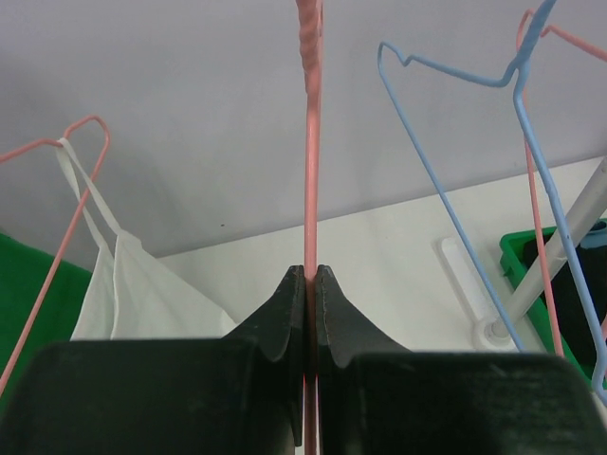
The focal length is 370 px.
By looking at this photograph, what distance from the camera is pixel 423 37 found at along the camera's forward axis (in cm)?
49.2

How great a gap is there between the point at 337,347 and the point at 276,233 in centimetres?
65.4

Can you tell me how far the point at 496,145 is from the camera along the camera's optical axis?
27.21 inches

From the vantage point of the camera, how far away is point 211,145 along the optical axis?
0.554 m

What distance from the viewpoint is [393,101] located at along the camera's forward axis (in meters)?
0.564

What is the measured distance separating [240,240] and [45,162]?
0.335 metres

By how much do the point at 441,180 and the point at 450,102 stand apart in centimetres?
18.3

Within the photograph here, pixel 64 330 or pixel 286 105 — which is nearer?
pixel 64 330

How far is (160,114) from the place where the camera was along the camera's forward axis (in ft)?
1.630

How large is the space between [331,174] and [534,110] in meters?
0.374

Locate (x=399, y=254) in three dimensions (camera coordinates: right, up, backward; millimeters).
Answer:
(165, -48, -670)

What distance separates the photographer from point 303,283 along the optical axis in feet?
0.397

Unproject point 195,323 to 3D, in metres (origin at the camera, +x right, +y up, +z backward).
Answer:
(-0.144, -0.122, -0.472)

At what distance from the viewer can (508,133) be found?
0.671 m

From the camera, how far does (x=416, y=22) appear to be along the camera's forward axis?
18.66 inches

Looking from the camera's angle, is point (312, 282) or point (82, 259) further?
point (82, 259)

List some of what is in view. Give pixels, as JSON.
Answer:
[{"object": "light blue hanger", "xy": [442, 191]}]

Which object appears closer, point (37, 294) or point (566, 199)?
point (37, 294)
